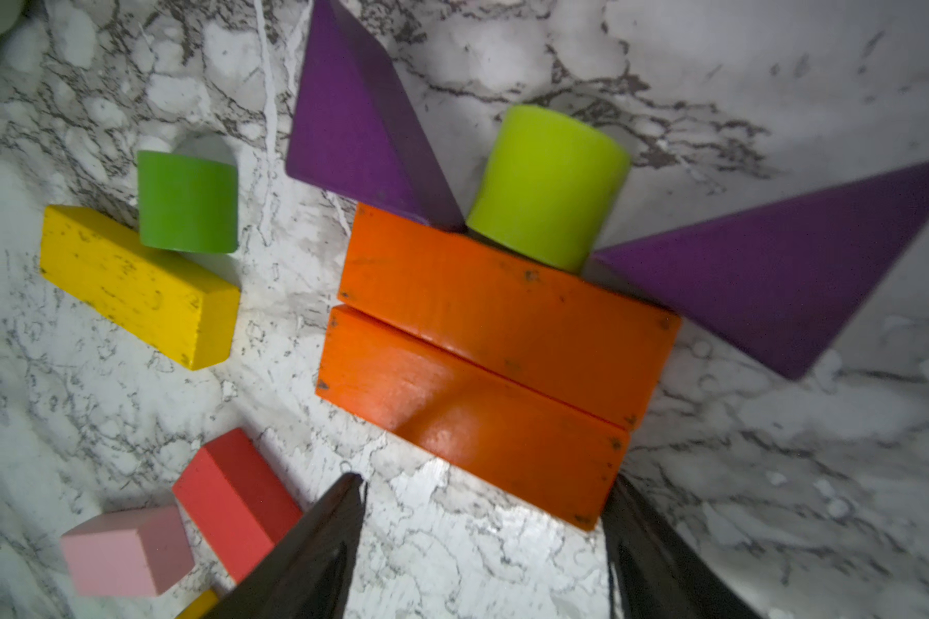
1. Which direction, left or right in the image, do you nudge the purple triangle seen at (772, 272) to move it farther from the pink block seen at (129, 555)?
right
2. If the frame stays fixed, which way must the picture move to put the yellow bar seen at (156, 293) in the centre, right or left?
right
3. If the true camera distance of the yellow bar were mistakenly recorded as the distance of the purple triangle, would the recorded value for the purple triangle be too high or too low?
too high
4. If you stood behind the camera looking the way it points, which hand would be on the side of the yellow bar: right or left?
left
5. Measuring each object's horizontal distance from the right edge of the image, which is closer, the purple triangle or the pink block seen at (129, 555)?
the purple triangle
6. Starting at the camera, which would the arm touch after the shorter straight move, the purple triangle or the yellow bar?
the purple triangle
